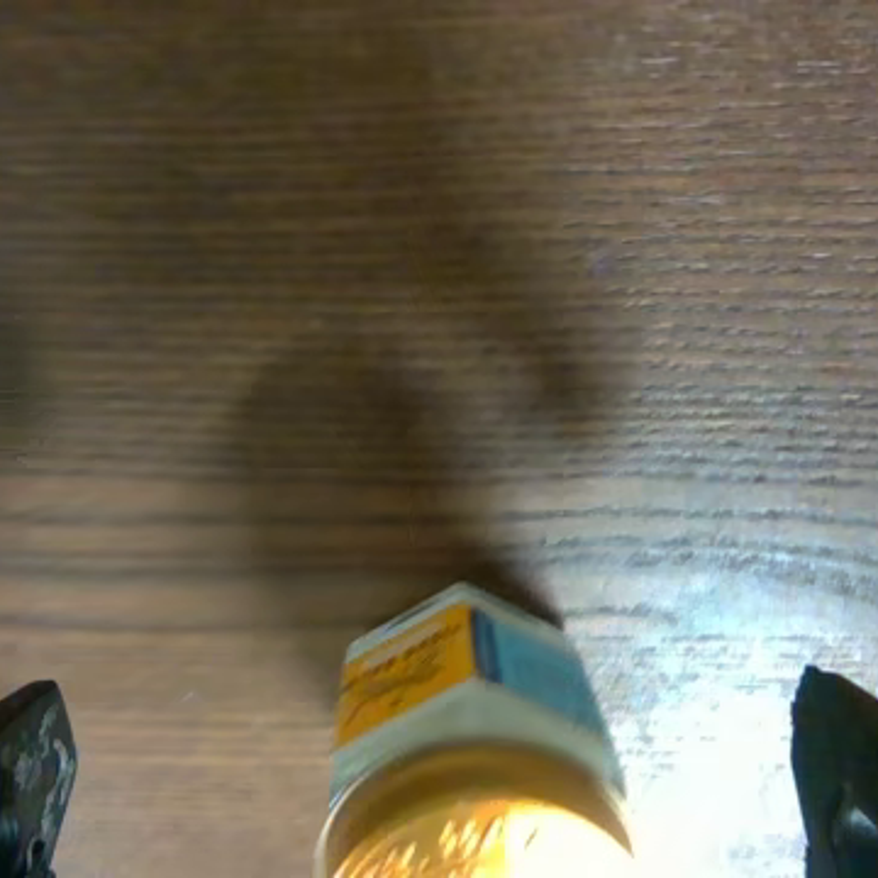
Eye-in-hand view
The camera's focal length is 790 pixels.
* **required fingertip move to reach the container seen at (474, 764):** right: 0.4 in; down: 0.1 in; back: 0.1 in
